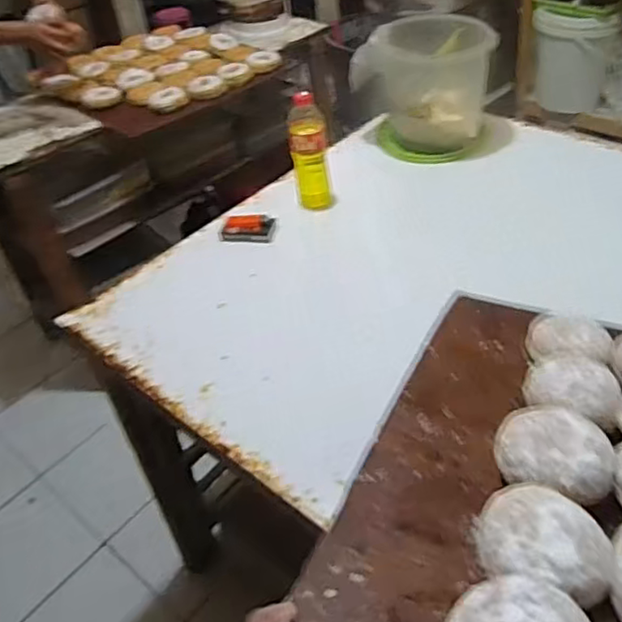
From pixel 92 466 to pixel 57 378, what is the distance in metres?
0.41

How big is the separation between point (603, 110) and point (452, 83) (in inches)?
46.60

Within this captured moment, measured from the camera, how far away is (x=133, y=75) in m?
1.70

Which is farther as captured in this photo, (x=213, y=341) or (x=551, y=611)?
(x=213, y=341)

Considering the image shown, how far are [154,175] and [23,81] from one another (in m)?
0.51

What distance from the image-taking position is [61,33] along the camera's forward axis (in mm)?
1545

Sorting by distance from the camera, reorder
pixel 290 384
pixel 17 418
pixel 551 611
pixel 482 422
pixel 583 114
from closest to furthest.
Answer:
pixel 551 611
pixel 482 422
pixel 290 384
pixel 17 418
pixel 583 114

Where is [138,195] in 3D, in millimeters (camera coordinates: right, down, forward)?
(-472, -340, 1761)

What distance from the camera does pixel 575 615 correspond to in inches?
15.20

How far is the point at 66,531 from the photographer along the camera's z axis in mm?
1676

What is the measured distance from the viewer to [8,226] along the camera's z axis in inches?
66.95

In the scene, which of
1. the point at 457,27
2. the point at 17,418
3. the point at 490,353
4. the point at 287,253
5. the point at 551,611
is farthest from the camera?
the point at 17,418

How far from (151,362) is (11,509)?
1.00 metres

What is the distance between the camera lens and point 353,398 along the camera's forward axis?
0.91m

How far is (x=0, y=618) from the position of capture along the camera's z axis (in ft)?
5.15

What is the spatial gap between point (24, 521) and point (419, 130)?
132.3cm

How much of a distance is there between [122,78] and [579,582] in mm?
1680

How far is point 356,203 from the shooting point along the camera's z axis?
1205mm

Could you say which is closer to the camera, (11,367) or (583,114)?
(583,114)

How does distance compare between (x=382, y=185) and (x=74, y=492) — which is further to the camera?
(x=74, y=492)

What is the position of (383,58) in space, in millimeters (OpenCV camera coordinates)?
(149, -519, 1179)

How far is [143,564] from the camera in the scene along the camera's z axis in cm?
160.0

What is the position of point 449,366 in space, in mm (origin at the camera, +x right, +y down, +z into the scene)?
(149, 53, 659)
